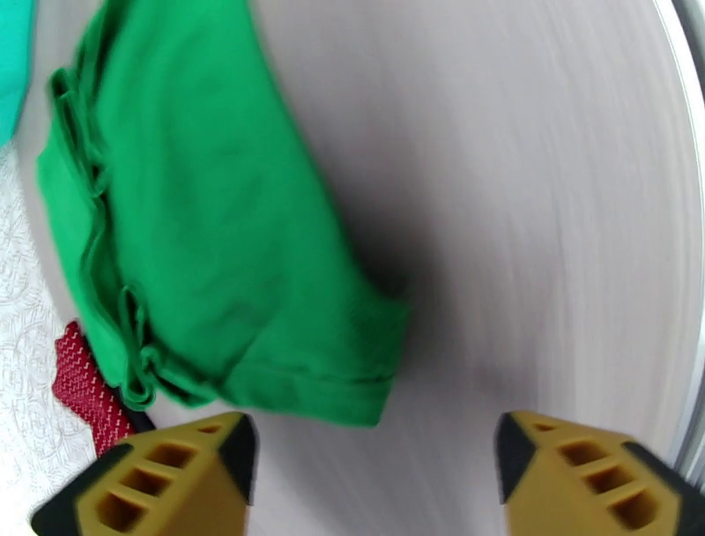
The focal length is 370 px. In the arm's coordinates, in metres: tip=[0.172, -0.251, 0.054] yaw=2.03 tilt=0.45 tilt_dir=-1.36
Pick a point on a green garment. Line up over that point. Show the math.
Green garment: at (204, 220)
Where the gripper would land: (427, 350)
Offset right in the picture ≈ -0.099 m
Offset up in the picture ≈ 0.039 m
Picture right, in the arm's axes = (cos(yaw), sin(yaw)) = (cos(2.03), sin(2.03)) = (-0.443, 0.896)
Picture up, in the arm's axes = (-sin(yaw), cos(yaw)) = (-0.896, -0.443)
Move = offset right * picture right + offset up * picture up = -0.099 * (-0.443, 0.896) + 0.039 * (-0.896, -0.443) = (0.009, -0.106) m
Goal = tip + move = (0.172, -0.251) + (0.009, -0.106) = (0.181, -0.357) m
Length of the move = sqrt(0.009^2 + (-0.106)^2) = 0.106 m
Lined up to begin with (within 0.02 m)? 0.106 >= 0.02, so no
